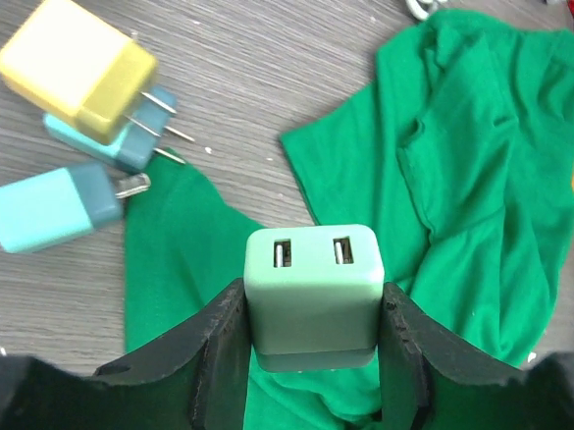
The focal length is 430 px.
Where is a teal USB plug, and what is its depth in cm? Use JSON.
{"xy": [314, 272], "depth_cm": 11.7}
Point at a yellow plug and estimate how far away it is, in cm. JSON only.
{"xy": [72, 64], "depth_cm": 16.0}
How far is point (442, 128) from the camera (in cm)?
30.1
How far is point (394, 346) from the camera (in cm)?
9.9
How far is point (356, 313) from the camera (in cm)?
12.5
